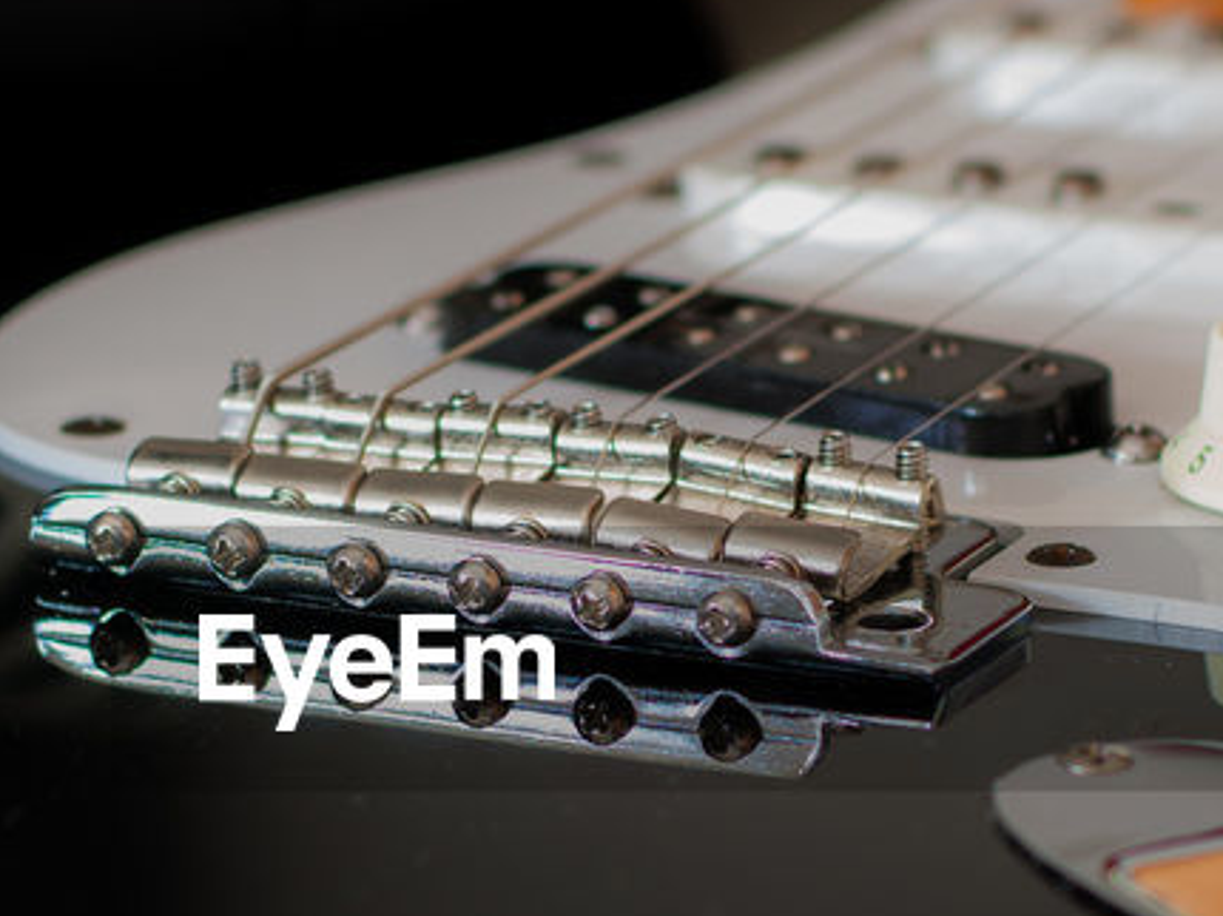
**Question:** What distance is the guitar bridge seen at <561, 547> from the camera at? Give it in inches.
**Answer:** 17.1 inches

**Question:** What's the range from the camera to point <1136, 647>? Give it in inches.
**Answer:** 17.1 inches

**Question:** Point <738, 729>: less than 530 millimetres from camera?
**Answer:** yes

